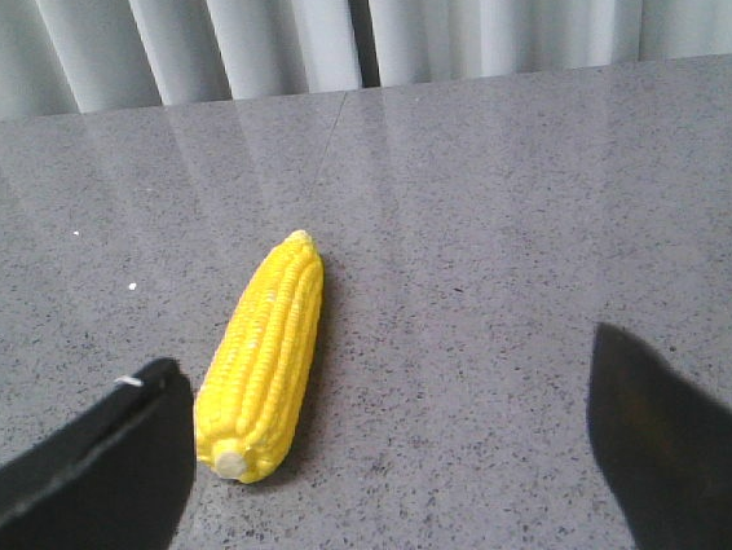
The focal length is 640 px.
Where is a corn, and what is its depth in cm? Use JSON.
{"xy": [247, 407], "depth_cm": 28.6}
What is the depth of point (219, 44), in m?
0.713
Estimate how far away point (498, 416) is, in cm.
32.1
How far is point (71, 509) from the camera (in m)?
0.075
